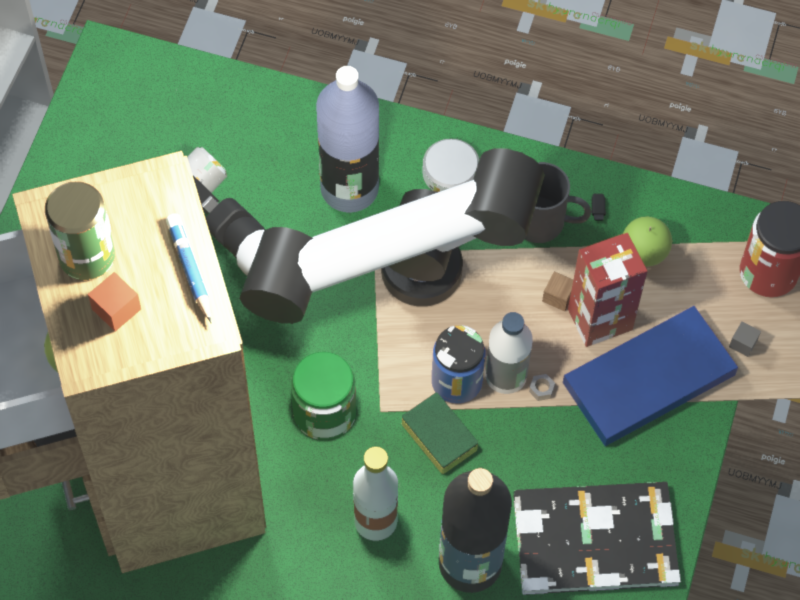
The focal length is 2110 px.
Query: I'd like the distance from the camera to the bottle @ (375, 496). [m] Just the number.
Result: 2.79
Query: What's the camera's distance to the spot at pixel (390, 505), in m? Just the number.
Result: 2.83
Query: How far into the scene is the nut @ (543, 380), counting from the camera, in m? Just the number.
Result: 3.03
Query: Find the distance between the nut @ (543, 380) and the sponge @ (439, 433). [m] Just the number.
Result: 0.18
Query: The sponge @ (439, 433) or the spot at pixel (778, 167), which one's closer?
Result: sponge @ (439, 433)
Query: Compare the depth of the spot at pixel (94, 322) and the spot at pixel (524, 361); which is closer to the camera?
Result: spot at pixel (94, 322)
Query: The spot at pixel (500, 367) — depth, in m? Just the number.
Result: 2.95
